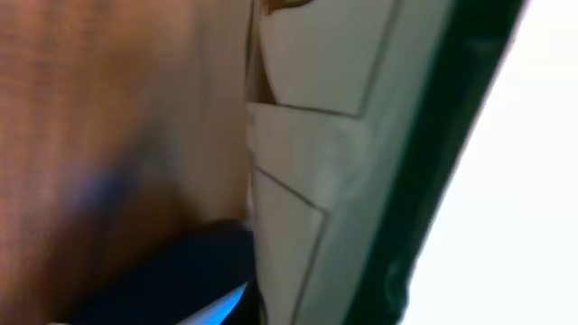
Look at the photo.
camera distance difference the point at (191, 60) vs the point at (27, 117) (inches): 2
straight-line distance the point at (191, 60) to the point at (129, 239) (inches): 4
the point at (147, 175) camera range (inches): 7
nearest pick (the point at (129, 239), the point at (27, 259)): point at (27, 259)
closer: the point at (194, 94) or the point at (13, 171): point at (13, 171)
